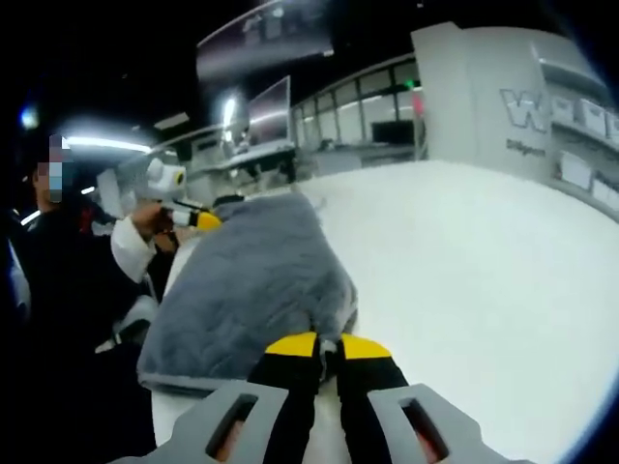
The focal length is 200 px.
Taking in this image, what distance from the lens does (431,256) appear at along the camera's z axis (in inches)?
8.32

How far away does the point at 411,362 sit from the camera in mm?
109

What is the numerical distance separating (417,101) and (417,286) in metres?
3.28

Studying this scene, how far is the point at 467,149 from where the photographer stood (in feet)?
6.84

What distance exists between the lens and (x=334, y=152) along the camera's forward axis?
7.187 ft

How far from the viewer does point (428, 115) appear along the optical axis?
227.6 centimetres

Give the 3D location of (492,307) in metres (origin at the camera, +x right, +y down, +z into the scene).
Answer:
(0.148, 0.058, 0.125)

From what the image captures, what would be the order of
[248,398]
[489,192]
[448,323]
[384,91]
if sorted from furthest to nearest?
1. [384,91]
2. [489,192]
3. [448,323]
4. [248,398]

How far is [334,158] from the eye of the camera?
2201 millimetres

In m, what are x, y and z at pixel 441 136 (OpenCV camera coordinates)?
(1.707, -1.492, 2.299)

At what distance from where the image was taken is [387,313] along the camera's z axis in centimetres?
15.2

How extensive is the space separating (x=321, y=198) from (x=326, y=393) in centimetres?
42.8

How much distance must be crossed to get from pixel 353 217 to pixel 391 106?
3993mm

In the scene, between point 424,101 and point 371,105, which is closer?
point 424,101

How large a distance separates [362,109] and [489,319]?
15.163ft

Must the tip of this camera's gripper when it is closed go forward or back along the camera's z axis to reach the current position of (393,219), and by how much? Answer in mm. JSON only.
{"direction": "forward", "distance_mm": 188}

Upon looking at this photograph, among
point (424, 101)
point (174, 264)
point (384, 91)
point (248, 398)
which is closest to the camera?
point (248, 398)

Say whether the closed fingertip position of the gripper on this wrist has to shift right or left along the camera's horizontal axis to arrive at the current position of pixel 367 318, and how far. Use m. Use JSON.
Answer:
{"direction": "right", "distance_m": 0.024}

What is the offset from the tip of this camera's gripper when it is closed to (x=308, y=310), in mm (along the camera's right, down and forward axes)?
(-21, -9, 3)

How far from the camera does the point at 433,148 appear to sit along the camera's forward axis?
2.48m

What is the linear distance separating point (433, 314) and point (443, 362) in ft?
0.15

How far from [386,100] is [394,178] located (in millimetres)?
3756

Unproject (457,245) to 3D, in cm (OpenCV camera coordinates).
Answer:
(17.4, 0.5, 22.1)

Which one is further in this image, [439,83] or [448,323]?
[439,83]

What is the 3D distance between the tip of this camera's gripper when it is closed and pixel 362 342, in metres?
0.04

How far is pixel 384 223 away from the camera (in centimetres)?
30.7

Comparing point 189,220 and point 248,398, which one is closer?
point 248,398
